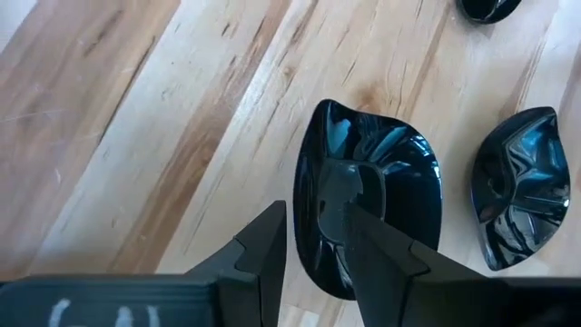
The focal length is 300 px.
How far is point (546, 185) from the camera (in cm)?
18.8
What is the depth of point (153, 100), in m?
0.130
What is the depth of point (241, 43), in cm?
14.4
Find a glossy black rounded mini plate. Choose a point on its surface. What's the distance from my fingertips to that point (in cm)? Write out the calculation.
Where the fingertips would meet: at (319, 217), depth ~ 11.0 cm
Glossy black rounded mini plate: at (521, 184), depth ~ 18.6 cm
Forward = object depth - fingertip depth = 18.6 - 11.0 = 7.6 cm
Right of the fingertips ~ 13.7 cm
Down from the fingertips ~ -0.7 cm
Total distance = sqrt(forward**2 + right**2 + down**2) = sqrt(7.6**2 + 13.7**2 + (-0.7)**2) = 15.7 cm
